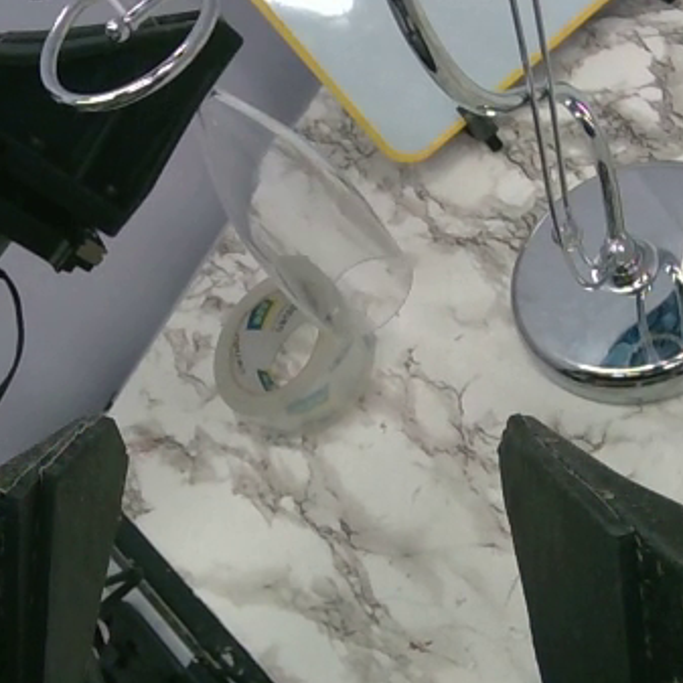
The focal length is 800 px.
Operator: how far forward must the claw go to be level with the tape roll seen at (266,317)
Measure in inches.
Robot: 11.9 in
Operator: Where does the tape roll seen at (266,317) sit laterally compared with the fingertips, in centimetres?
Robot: 4.5 cm left
